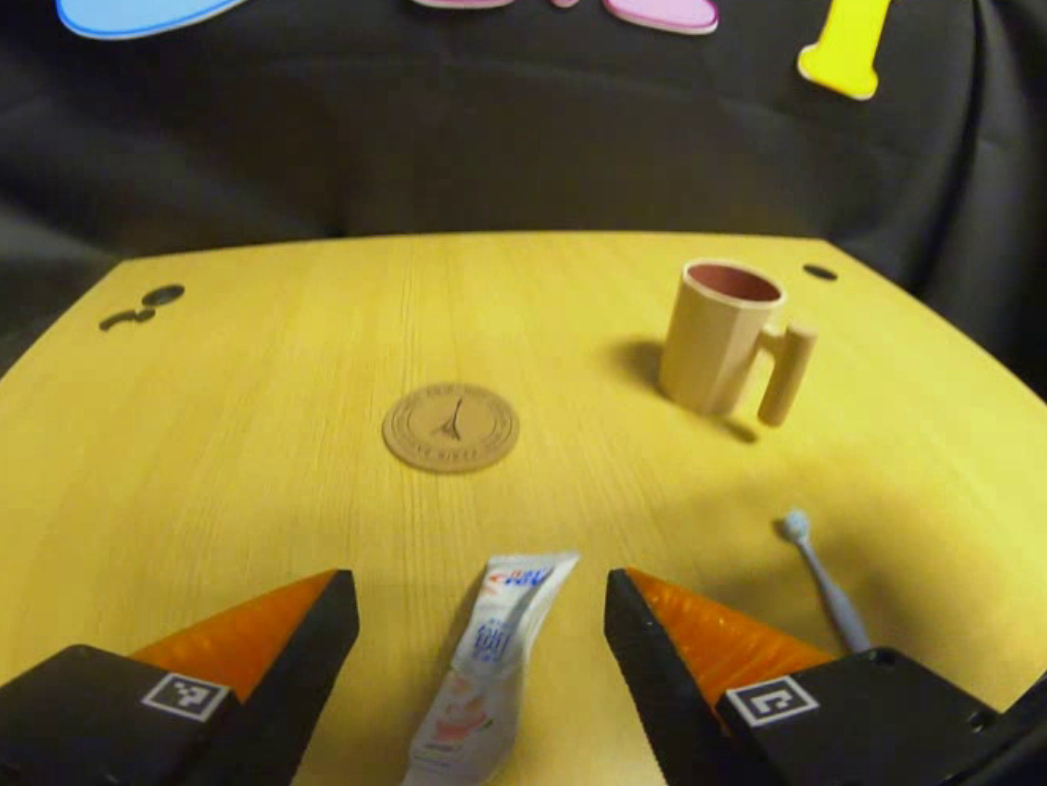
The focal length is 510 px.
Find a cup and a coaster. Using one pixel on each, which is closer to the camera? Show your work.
Cup: at (724, 301), depth ≈ 30.1 cm
Coaster: at (450, 425), depth ≈ 34.2 cm
Depths: 30.1 < 34.2
Answer: cup
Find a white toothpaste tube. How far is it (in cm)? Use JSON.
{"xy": [499, 650], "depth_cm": 18.1}
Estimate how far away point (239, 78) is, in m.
0.430
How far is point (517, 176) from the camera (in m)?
0.593
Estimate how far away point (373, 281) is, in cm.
53.4
